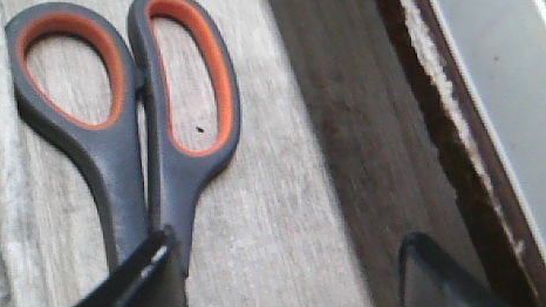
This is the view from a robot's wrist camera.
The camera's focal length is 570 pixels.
1. For a person standing where the camera is and facing the same way, which hand, right or left, is nearer to the scissors at (104, 149)?
left
2. Starting from the middle of the photo, should the arm slide left or right to touch the scissors at (104, 149)?
left
